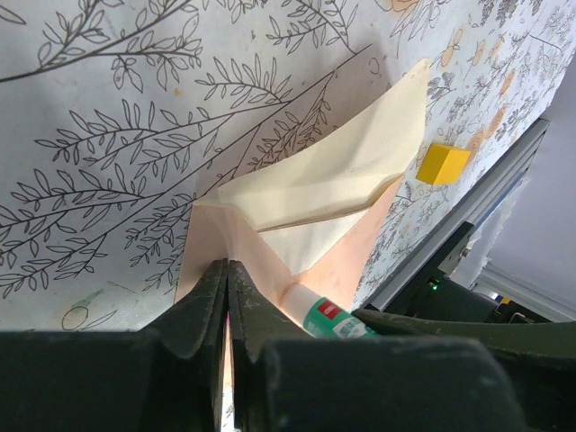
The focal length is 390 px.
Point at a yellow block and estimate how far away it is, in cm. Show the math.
Position in the image: (444, 161)
Opposite edges: (434, 184), (451, 145)
Span in the image = sqrt((451 - 434)**2 + (184 - 145)**2) = 43 px
Actual span ~ 2.6 cm
Distance = focal length * actual span / span in the image = 390 * 2.6 / 43 = 23.6 cm
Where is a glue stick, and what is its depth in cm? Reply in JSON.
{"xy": [309, 308], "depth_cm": 18.8}
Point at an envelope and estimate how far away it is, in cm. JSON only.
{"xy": [291, 220], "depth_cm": 17.3}
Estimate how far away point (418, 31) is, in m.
0.174
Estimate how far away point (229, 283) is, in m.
0.116
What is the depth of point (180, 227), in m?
0.128
